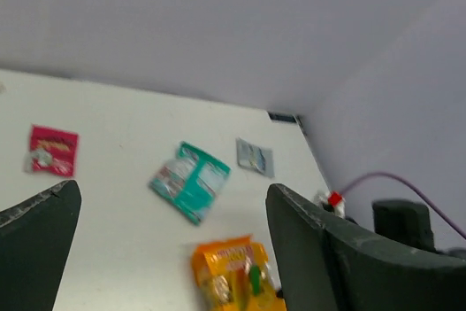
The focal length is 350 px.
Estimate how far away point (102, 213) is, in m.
0.633
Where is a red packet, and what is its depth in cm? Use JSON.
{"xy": [53, 147], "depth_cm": 65.5}
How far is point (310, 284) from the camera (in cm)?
9.7
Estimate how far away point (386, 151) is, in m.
0.887
